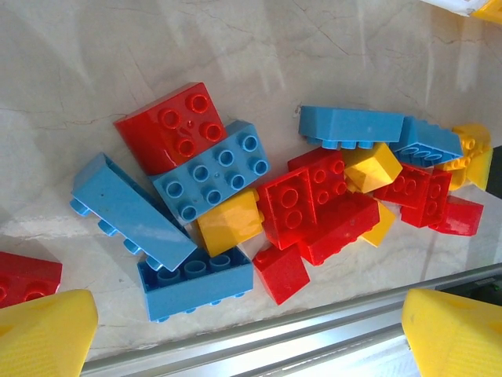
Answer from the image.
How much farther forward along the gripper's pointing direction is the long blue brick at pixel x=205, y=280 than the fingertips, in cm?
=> 6.6 centimetres
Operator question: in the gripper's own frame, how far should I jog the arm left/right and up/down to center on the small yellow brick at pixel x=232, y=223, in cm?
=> 0.9 centimetres to the left; 2.9 centimetres down
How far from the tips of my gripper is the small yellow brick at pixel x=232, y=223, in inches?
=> 3.8 inches
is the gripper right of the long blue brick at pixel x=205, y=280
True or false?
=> True
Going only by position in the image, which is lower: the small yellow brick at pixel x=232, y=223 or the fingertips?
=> The fingertips
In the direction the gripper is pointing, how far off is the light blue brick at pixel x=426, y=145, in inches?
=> 5.7 inches
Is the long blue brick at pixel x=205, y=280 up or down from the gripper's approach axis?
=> Down
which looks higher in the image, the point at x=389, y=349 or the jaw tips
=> The jaw tips
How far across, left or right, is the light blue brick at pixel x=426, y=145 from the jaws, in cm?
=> 13.1 centimetres to the right
